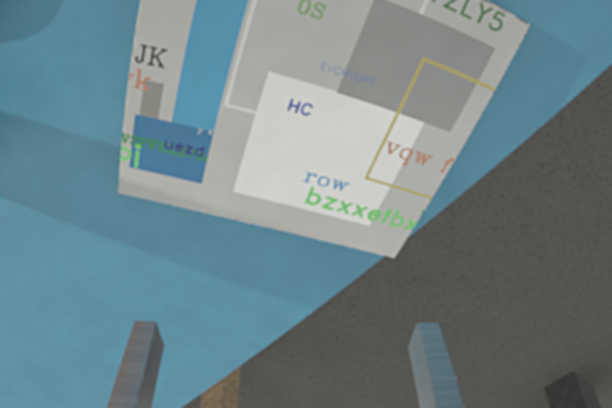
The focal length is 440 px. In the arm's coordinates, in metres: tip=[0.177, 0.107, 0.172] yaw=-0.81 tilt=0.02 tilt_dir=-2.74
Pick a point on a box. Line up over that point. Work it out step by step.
Box: at (302, 78)
Going straight down, the gripper lands at: (290, 105)
Offset right in the image ≈ 0.006 m
Offset up in the image ≈ 0.015 m
Image right, in the arm's axes = (cos(yaw), sin(yaw)) = (cos(-0.81), sin(-0.81)) = (0.689, -0.724)
Image up, in the arm's axes = (-sin(yaw), cos(yaw)) = (0.724, 0.689)
Move = offset right × image right + offset up × image up = 0.006 × (0.689, -0.724) + 0.015 × (0.724, 0.689) = (0.015, 0.006) m
Goal = tip + move = (0.177, 0.107) + (0.015, 0.006) = (0.192, 0.113) m
Distance to move = √(0.015² + 0.006²) = 0.016 m
Lined up already (within 0.02 m)? 0.016 < 0.02, so yes
